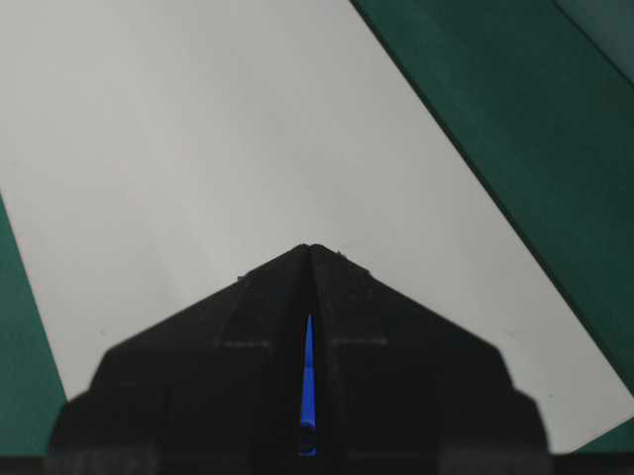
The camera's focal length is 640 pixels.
The image puts the surface at 501,50 at a depth of 0.39 metres.
The image puts the surface at 104,140 at a depth of 0.36 metres.
The image puts the surface at 340,112 at a depth of 0.36 metres.
The image puts the surface at 575,206 at a depth of 0.34 metres.
The image puts the surface at 630,235 at a depth of 0.34 metres.
The image puts the surface at 481,56 at a depth of 0.38 metres.
Looking through the camera, the surface at 344,324 is about 0.09 metres away.
